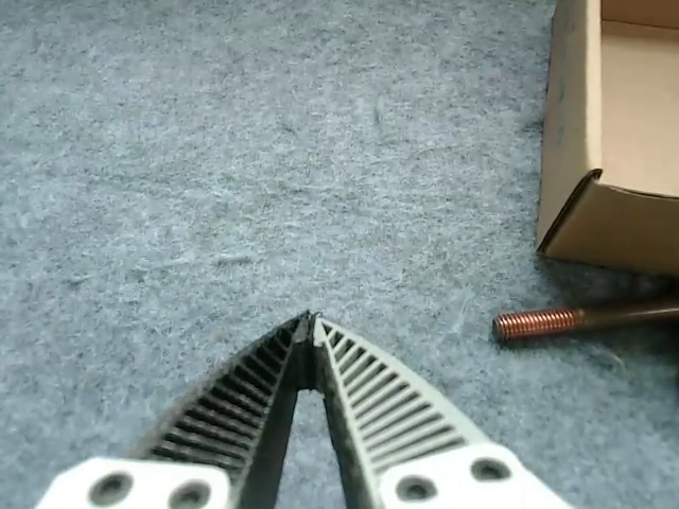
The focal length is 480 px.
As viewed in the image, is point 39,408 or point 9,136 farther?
point 9,136

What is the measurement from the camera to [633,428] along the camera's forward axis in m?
0.161

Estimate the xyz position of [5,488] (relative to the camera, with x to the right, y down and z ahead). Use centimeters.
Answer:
(-11.5, 8.1, 16.3)

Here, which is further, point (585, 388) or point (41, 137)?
point (41, 137)

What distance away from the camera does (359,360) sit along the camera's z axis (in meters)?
0.111

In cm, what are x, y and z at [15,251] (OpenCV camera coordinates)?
(-14.0, -0.1, 20.7)

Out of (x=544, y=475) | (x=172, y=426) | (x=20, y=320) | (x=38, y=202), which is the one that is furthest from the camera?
(x=38, y=202)

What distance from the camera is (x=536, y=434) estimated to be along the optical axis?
162 millimetres

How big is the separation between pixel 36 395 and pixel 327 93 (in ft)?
0.592

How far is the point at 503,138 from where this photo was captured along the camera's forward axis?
220 millimetres

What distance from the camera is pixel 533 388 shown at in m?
0.169

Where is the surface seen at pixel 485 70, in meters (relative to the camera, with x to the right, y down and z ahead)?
(0.073, -0.092, 0.241)

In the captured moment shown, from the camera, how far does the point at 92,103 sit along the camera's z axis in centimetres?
24.5

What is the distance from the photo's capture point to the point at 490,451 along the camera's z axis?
7.6cm

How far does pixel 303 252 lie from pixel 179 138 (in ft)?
0.293

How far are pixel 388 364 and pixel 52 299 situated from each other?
0.513ft

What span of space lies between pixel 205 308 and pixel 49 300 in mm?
65

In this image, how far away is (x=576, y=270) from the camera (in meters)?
0.188

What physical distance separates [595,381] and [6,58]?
33.1 cm

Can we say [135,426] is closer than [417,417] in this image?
No

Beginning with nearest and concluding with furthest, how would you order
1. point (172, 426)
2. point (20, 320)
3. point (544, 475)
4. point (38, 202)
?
1. point (172, 426)
2. point (544, 475)
3. point (20, 320)
4. point (38, 202)

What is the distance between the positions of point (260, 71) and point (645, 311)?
20.5cm

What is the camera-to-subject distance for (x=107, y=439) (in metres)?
0.169
